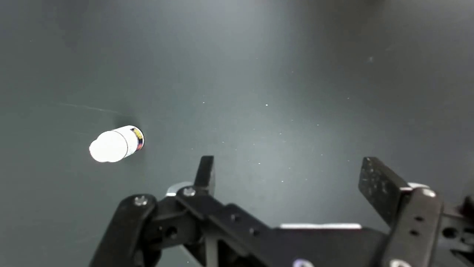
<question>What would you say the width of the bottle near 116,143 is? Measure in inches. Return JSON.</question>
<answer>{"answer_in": 2.2}</answer>
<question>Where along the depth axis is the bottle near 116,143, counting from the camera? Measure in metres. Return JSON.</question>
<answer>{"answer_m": 0.482}</answer>
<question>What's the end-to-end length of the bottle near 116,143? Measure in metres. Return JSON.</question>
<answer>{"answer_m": 0.107}</answer>
